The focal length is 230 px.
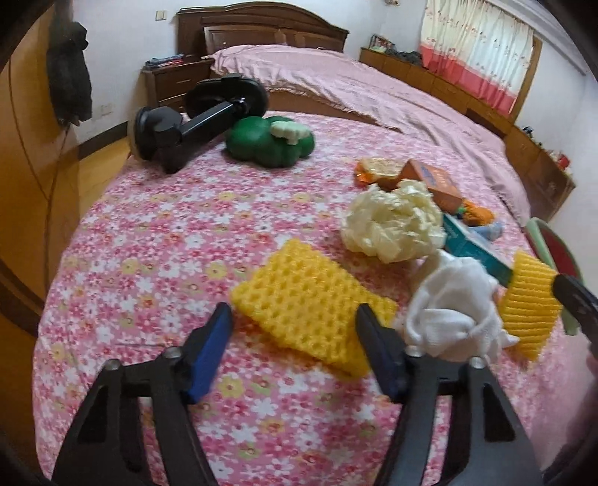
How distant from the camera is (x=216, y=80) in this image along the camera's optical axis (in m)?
0.210

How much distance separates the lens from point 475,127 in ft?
3.696

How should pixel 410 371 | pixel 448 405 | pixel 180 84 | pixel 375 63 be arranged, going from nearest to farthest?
1. pixel 410 371
2. pixel 448 405
3. pixel 180 84
4. pixel 375 63

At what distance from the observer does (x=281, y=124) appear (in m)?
0.192

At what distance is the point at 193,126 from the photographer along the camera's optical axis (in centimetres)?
17.7

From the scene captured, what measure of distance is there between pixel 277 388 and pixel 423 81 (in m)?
3.345

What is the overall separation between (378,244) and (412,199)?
0.037 m

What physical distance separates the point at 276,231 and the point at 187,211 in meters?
0.070

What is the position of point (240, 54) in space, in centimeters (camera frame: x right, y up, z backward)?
(-38.4, 132.0, -112.5)

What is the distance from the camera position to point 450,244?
146 millimetres

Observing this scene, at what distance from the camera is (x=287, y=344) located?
10.3 centimetres

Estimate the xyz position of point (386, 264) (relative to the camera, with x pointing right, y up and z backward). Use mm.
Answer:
(64, -12, -154)

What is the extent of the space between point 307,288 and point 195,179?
5.51 inches

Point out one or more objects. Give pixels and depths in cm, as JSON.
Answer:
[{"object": "green toy pepper", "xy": [269, 142], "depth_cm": 19.6}, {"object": "black suction mount", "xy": [194, 120], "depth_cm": 18.2}, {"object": "pink flowered bedspread", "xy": [150, 243], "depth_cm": 13.4}]

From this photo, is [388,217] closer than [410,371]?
No

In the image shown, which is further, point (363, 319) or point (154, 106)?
point (154, 106)

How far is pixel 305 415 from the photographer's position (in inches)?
3.55

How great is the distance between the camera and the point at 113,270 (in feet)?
0.382
